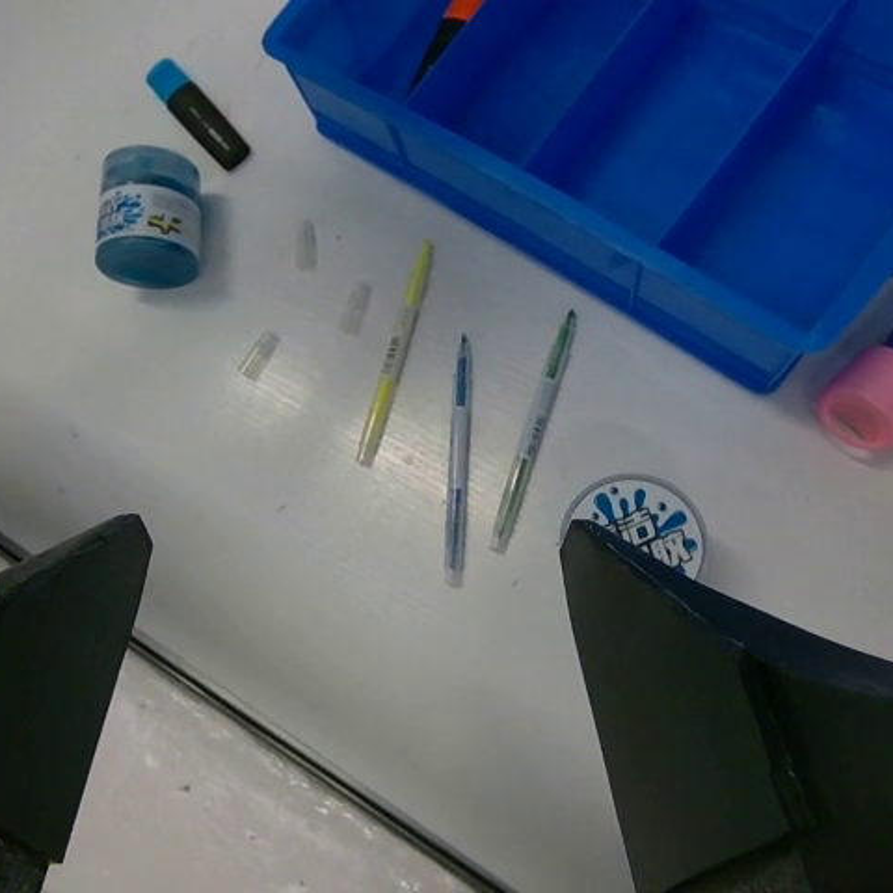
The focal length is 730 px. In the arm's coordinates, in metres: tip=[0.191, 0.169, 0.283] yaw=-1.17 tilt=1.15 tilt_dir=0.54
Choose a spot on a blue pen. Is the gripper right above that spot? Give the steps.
Blue pen: at (460, 426)
Spot straight below the gripper: (509, 596)
Error right in the image ~ -0.024 m
Error up in the image ~ 0.096 m
Image right, in the arm's axes = (cos(yaw), sin(yaw)) = (cos(-1.17), sin(-1.17)) = (0.390, -0.921)
Image up, in the arm's axes = (-sin(yaw), cos(yaw)) = (0.921, 0.390)
Move = error right * image right + error up * image up = -0.024 * (0.390, -0.921) + 0.096 * (0.921, 0.390) = (0.079, 0.060) m
Target = tip + move = (0.191, 0.169) + (0.079, 0.060) = (0.270, 0.229) m
Length of the move = sqrt(0.079**2 + 0.060**2) = 0.099 m
Lined up (within 0.02 m)? 0.099 >= 0.02, so no
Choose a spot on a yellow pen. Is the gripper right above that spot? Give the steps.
Yellow pen: at (397, 352)
Spot straight below the gripper: (509, 596)
Error right in the image ~ -0.060 m
Error up in the image ~ 0.144 m
Image right, in the arm's axes = (cos(yaw), sin(yaw)) = (cos(-1.17), sin(-1.17)) = (0.390, -0.921)
Image up, in the arm's axes = (-sin(yaw), cos(yaw)) = (0.921, 0.390)
Move = error right * image right + error up * image up = -0.060 * (0.390, -0.921) + 0.144 * (0.921, 0.390) = (0.109, 0.111) m
Target = tip + move = (0.191, 0.169) + (0.109, 0.111) = (0.300, 0.280) m
Length of the move = sqrt(0.109**2 + 0.111**2) = 0.156 m
Lined up (within 0.02 m)? 0.156 >= 0.02, so no
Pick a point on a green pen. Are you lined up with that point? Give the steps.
Green pen: at (551, 382)
Spot straight below the gripper: (509, 596)
Error right in the image ~ 0.029 m
Error up in the image ~ 0.118 m
Image right, in the arm's axes = (cos(yaw), sin(yaw)) = (cos(-1.17), sin(-1.17)) = (0.390, -0.921)
Image up, in the arm's axes = (-sin(yaw), cos(yaw)) = (0.921, 0.390)
Move = error right * image right + error up * image up = 0.029 * (0.390, -0.921) + 0.118 * (0.921, 0.390) = (0.120, 0.019) m
Target = tip + move = (0.191, 0.169) + (0.120, 0.019) = (0.311, 0.188) m
Length of the move = sqrt(0.120**2 + 0.019**2) = 0.121 m
Lined up (within 0.02 m)? 0.121 >= 0.02, so no
